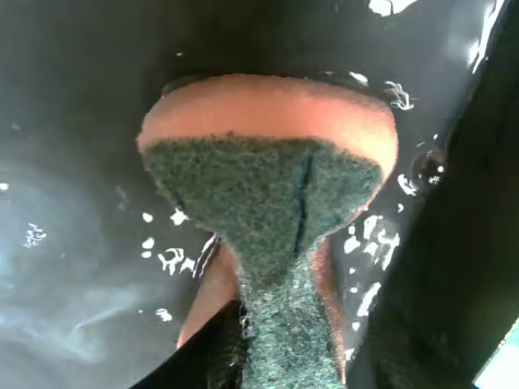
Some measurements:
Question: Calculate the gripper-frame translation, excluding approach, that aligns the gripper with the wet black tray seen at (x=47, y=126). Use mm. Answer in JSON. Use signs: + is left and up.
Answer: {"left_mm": 63, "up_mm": 49}

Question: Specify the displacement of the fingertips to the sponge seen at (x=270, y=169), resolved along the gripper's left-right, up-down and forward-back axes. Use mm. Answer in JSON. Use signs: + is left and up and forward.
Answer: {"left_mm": 6, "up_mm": 48, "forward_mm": -11}

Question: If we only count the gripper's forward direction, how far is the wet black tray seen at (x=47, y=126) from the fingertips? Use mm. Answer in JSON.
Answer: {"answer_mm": 13}

